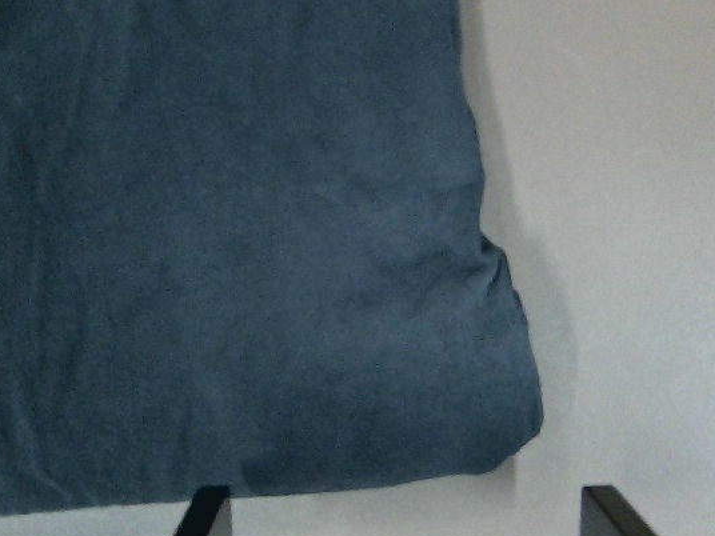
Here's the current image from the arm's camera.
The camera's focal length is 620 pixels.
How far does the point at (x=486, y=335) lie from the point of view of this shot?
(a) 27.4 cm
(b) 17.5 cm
b
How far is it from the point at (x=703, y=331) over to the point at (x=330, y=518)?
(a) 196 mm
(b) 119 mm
b
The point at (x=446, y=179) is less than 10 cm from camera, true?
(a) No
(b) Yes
a
